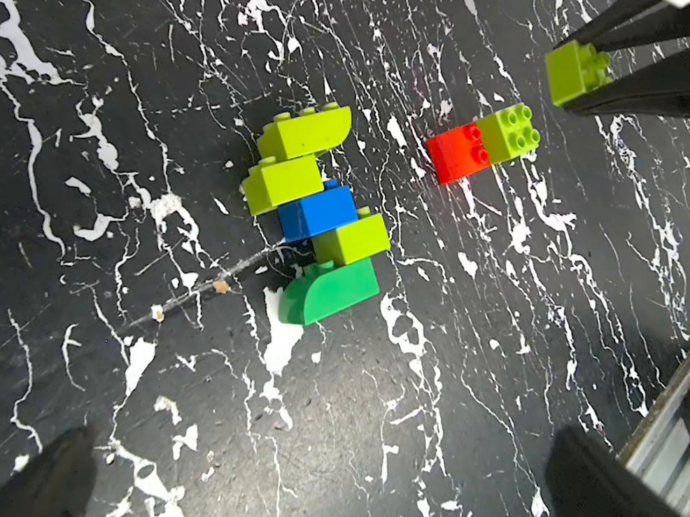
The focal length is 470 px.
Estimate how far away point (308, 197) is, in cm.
23.9
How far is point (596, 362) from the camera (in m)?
0.369
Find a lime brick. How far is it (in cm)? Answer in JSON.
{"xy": [301, 135], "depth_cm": 24.3}
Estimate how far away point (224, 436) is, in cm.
23.0
